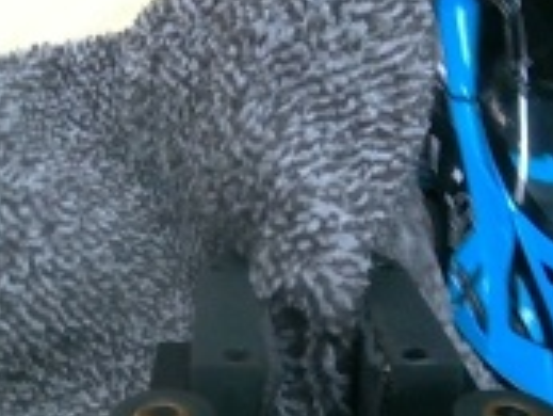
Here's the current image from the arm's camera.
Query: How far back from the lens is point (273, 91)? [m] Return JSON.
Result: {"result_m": 0.09}
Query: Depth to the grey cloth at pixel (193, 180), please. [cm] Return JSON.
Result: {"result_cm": 9}
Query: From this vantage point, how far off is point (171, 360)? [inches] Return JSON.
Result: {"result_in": 3}
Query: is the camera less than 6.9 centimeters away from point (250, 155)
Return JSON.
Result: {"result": false}
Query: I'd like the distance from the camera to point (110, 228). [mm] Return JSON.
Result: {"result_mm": 100}
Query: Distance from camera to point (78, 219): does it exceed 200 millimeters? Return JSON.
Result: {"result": false}
